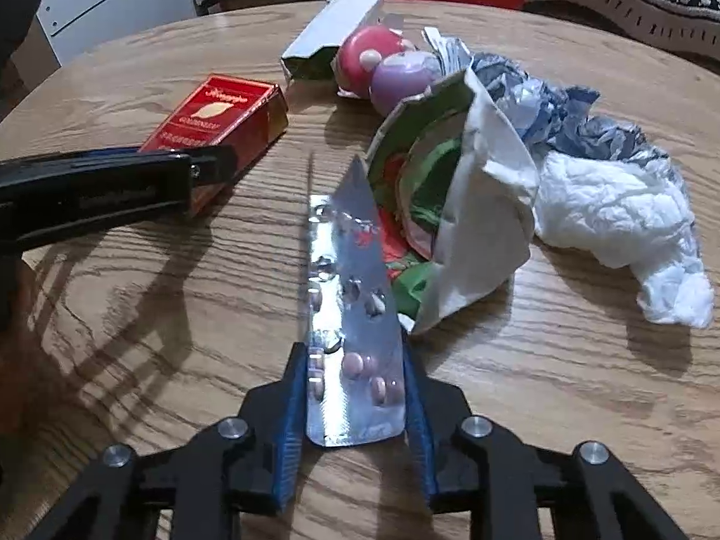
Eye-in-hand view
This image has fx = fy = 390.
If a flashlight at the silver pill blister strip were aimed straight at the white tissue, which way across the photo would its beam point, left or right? right
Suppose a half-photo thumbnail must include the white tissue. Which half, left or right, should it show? right
